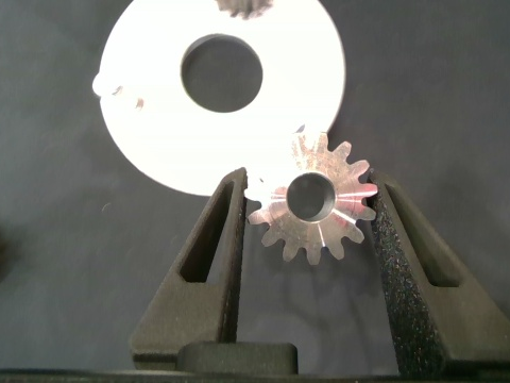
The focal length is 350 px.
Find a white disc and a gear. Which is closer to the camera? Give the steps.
White disc: at (186, 143), depth ≈ 19.2 cm
Gear: at (321, 181), depth ≈ 11.0 cm
Compare the depths: 11.0 < 19.2
Closer: gear
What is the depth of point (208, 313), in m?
0.07
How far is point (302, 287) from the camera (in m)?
0.19
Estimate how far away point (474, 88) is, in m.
0.20
